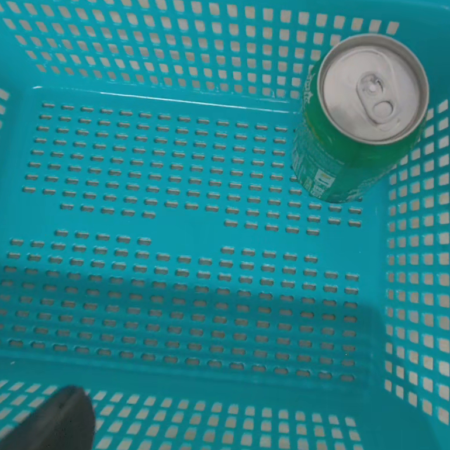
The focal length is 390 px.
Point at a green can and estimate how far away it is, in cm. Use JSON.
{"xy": [367, 85], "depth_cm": 19.3}
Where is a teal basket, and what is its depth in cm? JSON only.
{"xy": [37, 217], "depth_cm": 28.6}
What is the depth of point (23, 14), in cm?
24.7
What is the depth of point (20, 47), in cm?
27.1
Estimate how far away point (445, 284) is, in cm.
21.8
